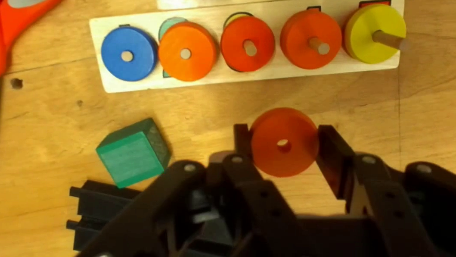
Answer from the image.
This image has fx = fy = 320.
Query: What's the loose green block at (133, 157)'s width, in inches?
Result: 1.9 inches
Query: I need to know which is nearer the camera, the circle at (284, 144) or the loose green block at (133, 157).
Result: the circle
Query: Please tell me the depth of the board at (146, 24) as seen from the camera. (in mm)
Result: 218 millimetres
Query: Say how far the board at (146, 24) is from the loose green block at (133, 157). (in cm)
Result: 9.7 centimetres
